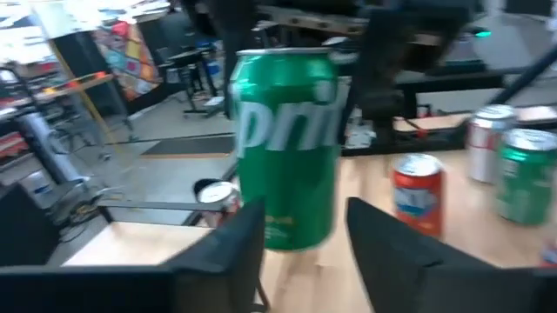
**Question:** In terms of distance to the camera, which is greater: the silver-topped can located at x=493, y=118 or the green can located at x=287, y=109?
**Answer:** The silver-topped can.

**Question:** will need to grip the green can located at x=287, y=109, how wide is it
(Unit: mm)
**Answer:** Around 57 mm.

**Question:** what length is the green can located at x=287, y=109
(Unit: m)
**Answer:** Around 0.113 m.

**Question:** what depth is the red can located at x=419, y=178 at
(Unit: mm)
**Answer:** Around 354 mm.

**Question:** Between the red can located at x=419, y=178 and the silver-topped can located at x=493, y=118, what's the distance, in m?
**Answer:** Around 0.194 m.

